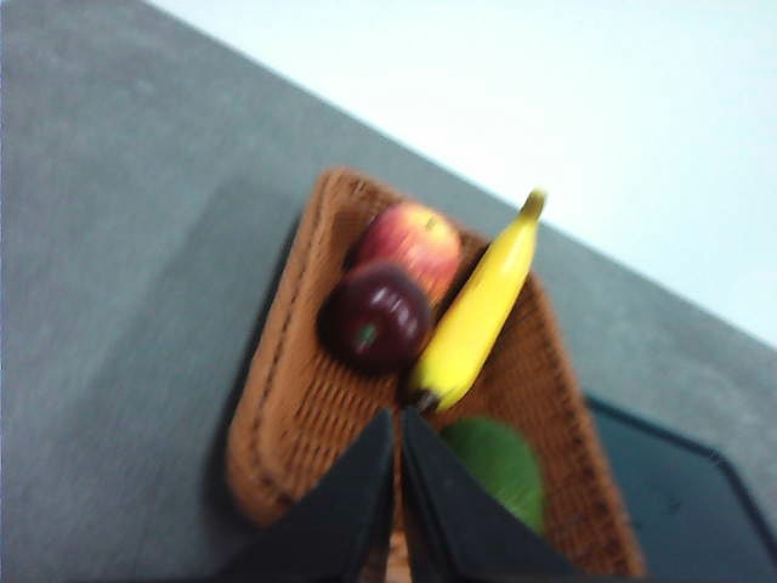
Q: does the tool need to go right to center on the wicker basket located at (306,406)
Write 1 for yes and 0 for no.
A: 0
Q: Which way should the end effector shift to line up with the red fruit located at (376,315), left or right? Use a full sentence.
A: To grasp the red fruit located at (376,315), the jaws have to slide left.
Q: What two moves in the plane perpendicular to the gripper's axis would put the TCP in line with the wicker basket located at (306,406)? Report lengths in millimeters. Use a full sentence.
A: The in-plane displacement from the gripper axis to the wicker basket located at (306,406) amounts to 49 millimetres left and 88 millimetres down.
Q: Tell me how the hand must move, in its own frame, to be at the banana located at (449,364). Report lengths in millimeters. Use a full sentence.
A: Measured from the fingertips in gripper coordinates, the banana located at (449,364) lies 29 millimetres right, 80 millimetres down and 178 millimetres forward.
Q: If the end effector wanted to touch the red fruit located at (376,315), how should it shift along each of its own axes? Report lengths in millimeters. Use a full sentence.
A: Using the gripper's own axes, the move from the fingertips to the red fruit located at (376,315) is 13 millimetres left, 48 millimetres down and 178 millimetres forward.
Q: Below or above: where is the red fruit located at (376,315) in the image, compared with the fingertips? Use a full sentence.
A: The red fruit located at (376,315) appears above the fingertips in the image.
